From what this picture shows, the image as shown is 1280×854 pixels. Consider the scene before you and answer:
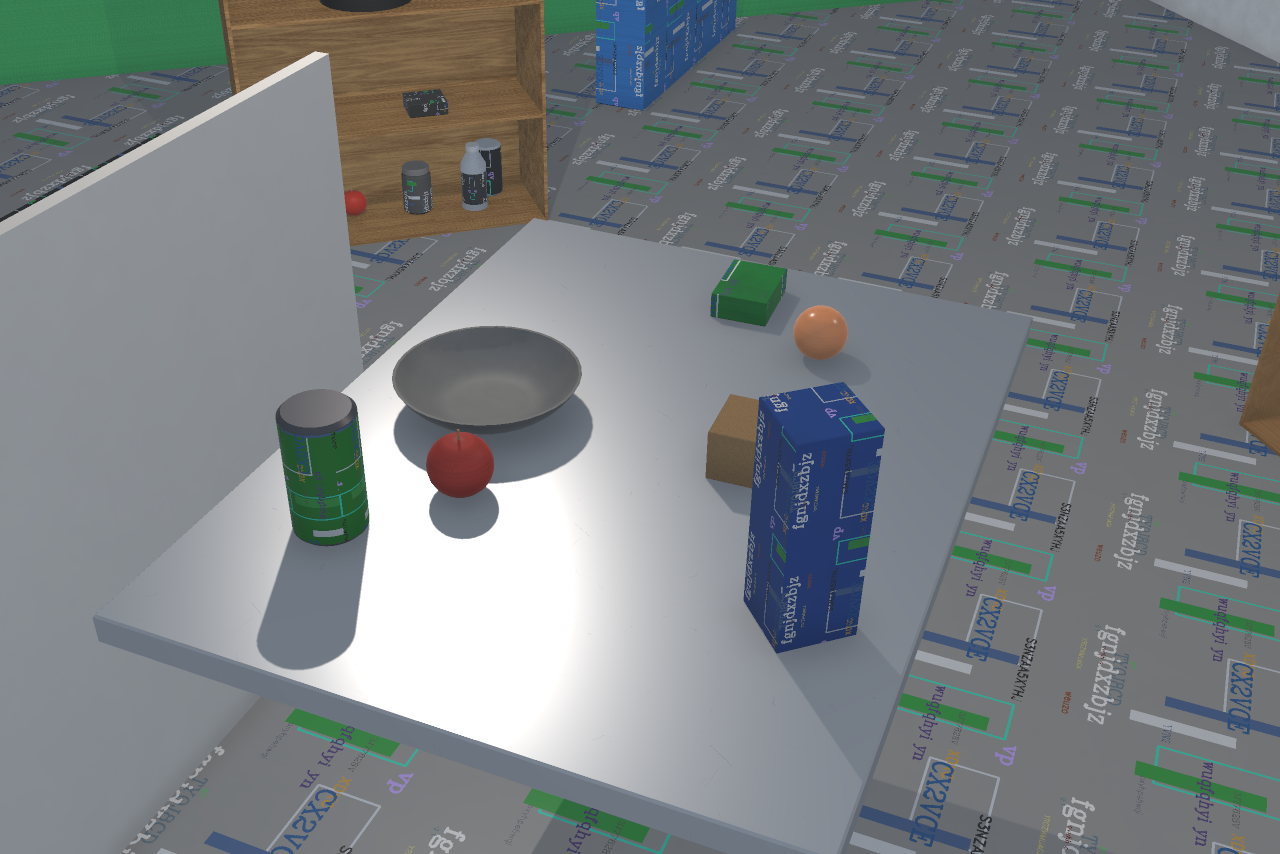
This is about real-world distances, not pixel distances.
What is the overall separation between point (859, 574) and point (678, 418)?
342mm

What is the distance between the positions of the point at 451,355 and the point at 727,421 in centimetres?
31.5

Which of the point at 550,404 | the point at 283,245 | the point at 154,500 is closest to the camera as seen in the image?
the point at 550,404

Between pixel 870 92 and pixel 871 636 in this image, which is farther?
pixel 870 92

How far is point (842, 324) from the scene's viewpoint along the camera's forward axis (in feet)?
4.687

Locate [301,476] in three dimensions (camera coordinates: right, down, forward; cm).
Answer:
(-27.8, 4.1, 114.4)

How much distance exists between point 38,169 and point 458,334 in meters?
2.407

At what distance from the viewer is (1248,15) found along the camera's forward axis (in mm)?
4277

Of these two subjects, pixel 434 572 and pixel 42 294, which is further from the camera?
pixel 42 294

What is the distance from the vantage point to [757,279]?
154.1cm

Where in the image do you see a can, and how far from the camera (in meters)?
(323, 466), 1.137 meters

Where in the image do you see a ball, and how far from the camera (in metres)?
[820,332], 1.419 metres

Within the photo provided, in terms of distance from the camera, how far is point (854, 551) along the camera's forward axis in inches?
41.49

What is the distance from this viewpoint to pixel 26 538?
142.7 centimetres

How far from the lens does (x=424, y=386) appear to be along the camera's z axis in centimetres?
137.5

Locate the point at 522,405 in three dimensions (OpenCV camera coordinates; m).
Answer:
(-0.115, -0.021, 1.367)

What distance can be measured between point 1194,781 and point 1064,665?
0.245 meters

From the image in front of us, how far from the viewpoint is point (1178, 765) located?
1.856 meters

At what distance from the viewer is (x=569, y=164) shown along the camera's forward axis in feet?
11.377
